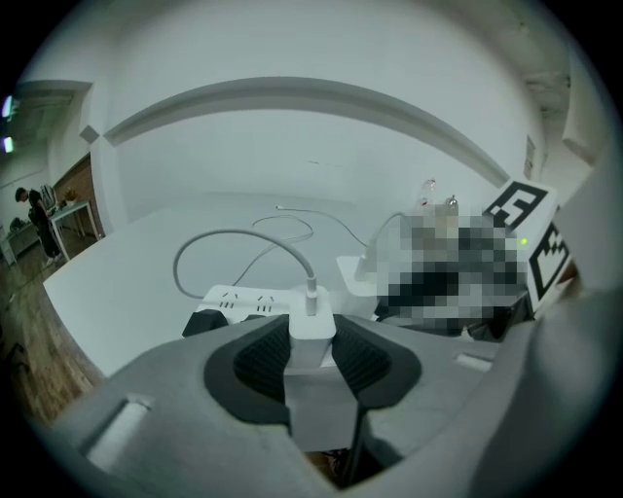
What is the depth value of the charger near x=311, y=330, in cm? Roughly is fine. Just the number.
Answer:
9
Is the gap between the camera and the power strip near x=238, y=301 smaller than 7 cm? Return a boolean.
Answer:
False
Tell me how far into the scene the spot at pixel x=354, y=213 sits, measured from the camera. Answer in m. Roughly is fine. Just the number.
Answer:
0.69
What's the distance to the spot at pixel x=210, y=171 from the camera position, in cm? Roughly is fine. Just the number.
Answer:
93
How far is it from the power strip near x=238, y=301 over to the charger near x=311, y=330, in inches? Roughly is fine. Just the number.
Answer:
4
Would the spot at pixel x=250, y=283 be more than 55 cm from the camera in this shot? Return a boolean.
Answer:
False
